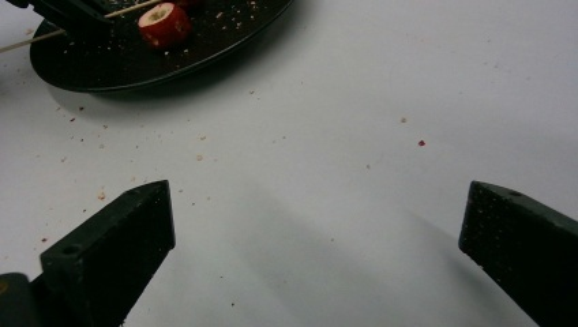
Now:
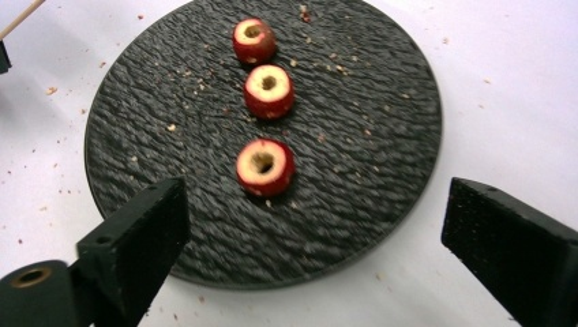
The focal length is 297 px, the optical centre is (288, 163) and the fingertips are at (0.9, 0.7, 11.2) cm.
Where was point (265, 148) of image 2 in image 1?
[161, 8]
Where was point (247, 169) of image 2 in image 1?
[145, 21]
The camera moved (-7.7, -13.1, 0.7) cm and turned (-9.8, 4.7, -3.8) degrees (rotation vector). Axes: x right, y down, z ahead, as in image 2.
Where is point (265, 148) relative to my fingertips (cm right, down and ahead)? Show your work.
Same point in image 1: (161, 8)
Lens distortion: small
Without the rotation = (161, 8) rotated by (9.8, -4.7, 3.8) degrees = (128, -83)
Disparity in y = -83 - 148 = -231 px
Pixels from centre = -83 - 163 = -246 px
Depth = (focal length * move down - pixels from centre * move ahead) / disparity = (297 * (-13.1) - (-246) * 0.7) / (-231) = (-3890.7 - (-172.2)) / (-231) = -3718.5 / (-231) = 16.1 cm
Right of the camera = (x - centre x) * depth / focal length = (265 - 288) * 16.1 / 297 = -1.2 cm
Down from the camera = (y - centre y) * depth / focal length = (148 - 163) * 16.1 / 297 = -0.8 cm
Offset = (right, down, depth) - fingertips = (-1.2, -0.8, 16.1) - (0.9, 0.7, 11.2) = (-2.1, -1.5, 4.9) cm
Would closing now pinch that exact spot? no
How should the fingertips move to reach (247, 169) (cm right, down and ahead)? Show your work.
Same point in image 1: (145, 21)
Lens distortion: small
Without the rotation = (145, 21) rotated by (9.8, -4.7, 3.8) degrees = (109, -69)
Disparity in y = -69 - 169 = -238 px
Pixels from centre = -69 - 163 = -232 px
Depth = (focal length * move down - pixels from centre * move ahead) / disparity = (297 * (-13.1) - (-232) * 0.7) / (-238) = (-3890.7 - (-162.4)) / (-238) = -3728.3 / (-238) = 15.7 cm
Right of the camera = (x - centre x) * depth / focal length = (247 - 288) * 15.7 / 297 = -2.2 cm
Down from the camera = (y - centre y) * depth / focal length = (169 - 163) * 15.7 / 297 = 0.3 cm
Offset = (right, down, depth) - fingertips = (-2.2, 0.3, 15.7) - (0.9, 0.7, 11.2) = (-3.1, -0.4, 4.5) cm
Would closing now pinch that exact spot? no
